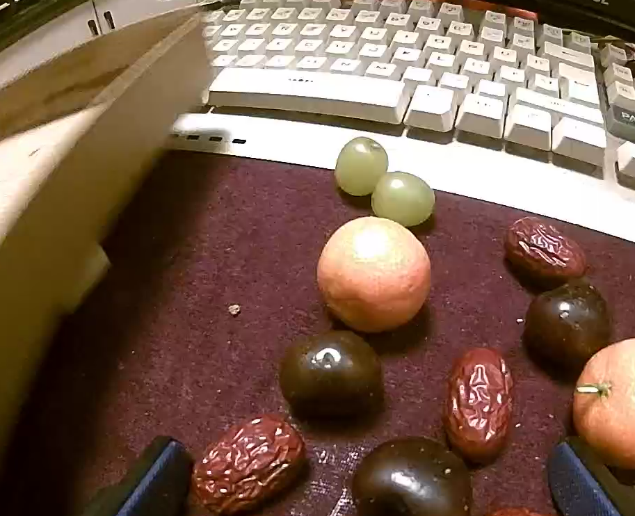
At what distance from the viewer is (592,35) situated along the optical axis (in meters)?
0.22

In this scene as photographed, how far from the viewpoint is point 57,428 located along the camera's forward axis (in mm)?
117

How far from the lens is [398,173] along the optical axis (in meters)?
0.16

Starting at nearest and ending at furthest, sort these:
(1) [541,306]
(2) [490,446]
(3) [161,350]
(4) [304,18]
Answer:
(2) [490,446]
(1) [541,306]
(3) [161,350]
(4) [304,18]

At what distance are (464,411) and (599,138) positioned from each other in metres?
0.15

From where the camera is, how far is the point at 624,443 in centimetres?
7.8

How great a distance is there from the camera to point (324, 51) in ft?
0.74

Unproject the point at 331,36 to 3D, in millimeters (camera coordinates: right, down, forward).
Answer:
(5, -131, 229)

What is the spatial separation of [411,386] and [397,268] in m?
0.04

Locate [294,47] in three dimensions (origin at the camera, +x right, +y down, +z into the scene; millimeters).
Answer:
(-16, -125, 233)

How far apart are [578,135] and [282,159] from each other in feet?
0.45

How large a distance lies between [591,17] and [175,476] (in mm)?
336

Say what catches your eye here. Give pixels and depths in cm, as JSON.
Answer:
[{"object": "wrinkled red date", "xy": [248, 465], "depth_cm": 9.3}, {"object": "dark plum", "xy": [413, 492], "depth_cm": 7.9}, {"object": "orange", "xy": [631, 403], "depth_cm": 7.9}]

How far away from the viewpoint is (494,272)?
5.63 inches

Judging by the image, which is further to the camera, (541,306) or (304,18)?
(304,18)

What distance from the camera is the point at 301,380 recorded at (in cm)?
10.5

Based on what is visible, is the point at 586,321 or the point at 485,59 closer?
the point at 586,321

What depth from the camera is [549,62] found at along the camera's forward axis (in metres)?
0.20
